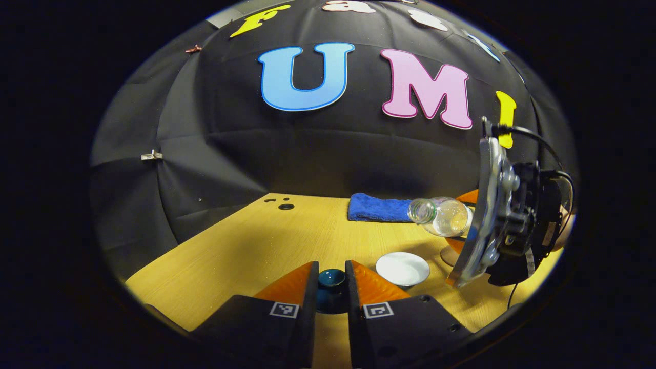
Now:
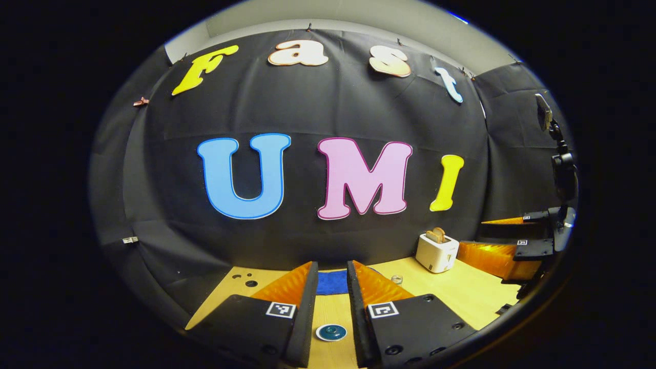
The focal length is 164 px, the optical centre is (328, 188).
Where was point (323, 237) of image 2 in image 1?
[386, 139]
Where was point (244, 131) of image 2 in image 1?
[308, 43]
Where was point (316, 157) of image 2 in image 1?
[380, 61]
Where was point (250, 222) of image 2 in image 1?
[305, 120]
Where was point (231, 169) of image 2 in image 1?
[292, 67]
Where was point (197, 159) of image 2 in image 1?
[256, 66]
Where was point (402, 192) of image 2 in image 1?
[466, 109]
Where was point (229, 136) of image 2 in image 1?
[293, 46]
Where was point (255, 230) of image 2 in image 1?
[308, 130]
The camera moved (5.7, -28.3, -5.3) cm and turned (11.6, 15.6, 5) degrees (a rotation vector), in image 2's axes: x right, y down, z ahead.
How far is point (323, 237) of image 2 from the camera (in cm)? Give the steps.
Match in image 1: (386, 139)
Lens distortion: too large to triangulate
Depth by eye ≈ 60.0 cm
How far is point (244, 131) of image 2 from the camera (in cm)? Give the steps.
Match in image 1: (308, 43)
Lens distortion: too large to triangulate
Depth by eye ≈ 47.7 cm
